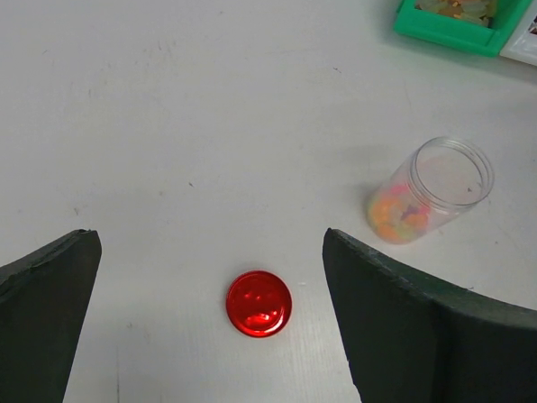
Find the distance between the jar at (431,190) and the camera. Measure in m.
0.305 meters
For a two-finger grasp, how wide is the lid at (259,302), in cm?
6.5 centimeters
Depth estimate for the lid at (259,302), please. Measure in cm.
38.3 centimeters
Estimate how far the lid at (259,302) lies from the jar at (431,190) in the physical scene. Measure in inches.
7.3 inches
